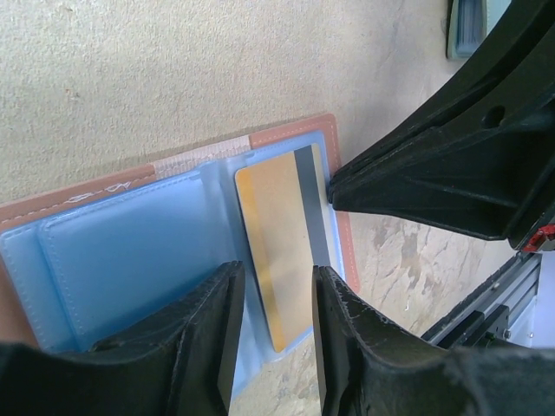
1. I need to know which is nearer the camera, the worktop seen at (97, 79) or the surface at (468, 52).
The worktop seen at (97, 79) is closer to the camera.
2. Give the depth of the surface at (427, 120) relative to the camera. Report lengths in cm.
15.3 centimetres from the camera.
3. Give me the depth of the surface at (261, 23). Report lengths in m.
Somewhere near 0.156 metres.
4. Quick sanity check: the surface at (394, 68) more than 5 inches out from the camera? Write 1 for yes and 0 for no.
1
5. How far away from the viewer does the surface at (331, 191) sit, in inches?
About 7.2 inches from the camera.
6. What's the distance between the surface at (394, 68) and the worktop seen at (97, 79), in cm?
17.7 centimetres
